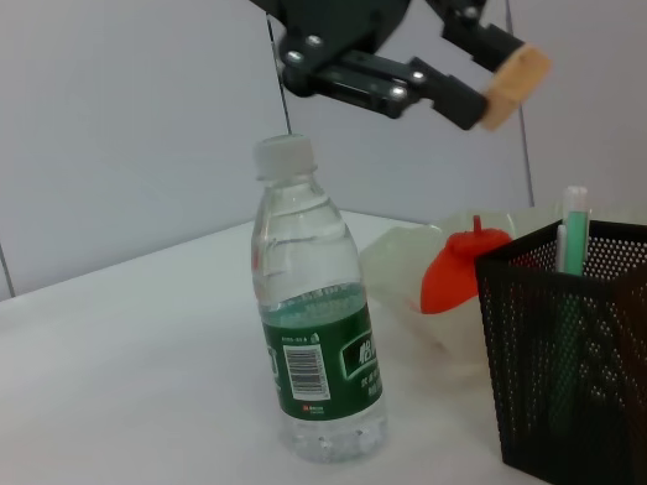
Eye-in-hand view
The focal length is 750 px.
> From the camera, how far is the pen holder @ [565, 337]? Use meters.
0.326 m
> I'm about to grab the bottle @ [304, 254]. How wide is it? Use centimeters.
5.6 cm
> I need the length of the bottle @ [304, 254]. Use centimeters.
17.7 cm
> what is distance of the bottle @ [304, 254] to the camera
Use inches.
15.3 in
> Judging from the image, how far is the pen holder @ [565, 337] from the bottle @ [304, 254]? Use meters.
0.129 m
